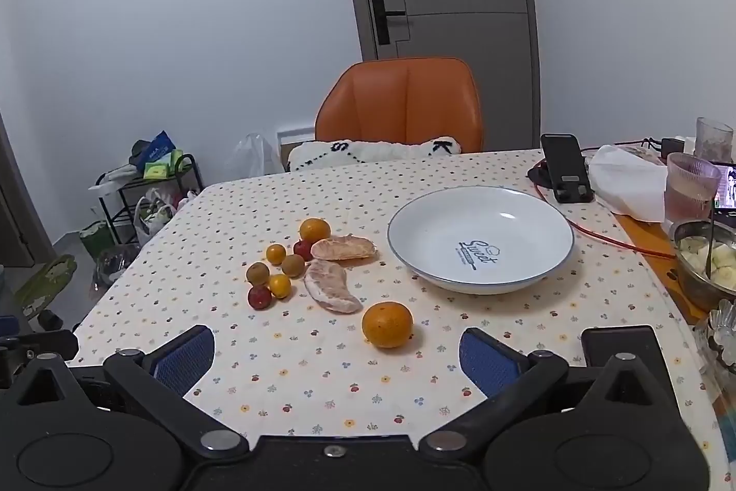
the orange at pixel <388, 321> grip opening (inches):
1.7
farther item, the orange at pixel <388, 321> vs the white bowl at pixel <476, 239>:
white bowl
